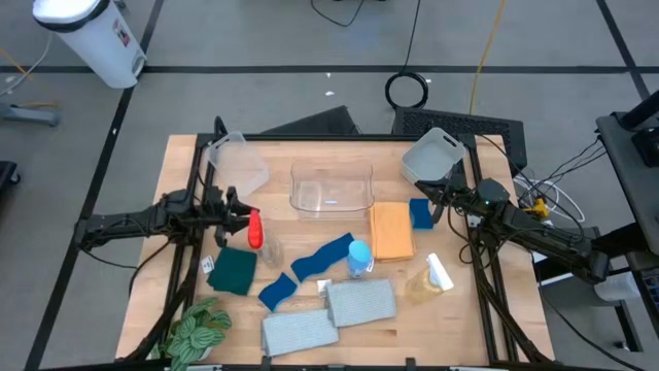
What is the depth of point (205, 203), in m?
0.878
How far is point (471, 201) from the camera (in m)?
0.883
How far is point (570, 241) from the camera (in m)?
0.814
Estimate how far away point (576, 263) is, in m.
0.828
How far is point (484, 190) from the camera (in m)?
0.815
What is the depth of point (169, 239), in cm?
93.4
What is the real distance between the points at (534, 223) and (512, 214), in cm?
5.8
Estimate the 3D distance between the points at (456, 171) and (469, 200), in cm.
9.5
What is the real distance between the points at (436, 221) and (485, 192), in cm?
14.7
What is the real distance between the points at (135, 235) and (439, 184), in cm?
86.9
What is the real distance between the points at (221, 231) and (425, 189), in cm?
56.3
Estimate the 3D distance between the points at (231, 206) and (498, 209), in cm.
71.1
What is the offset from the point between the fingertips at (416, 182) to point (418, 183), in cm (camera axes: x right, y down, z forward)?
0.3, 0.3, -1.1
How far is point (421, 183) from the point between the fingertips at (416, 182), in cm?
1.7
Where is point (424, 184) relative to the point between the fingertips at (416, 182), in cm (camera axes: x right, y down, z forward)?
1.9, 0.6, -1.7
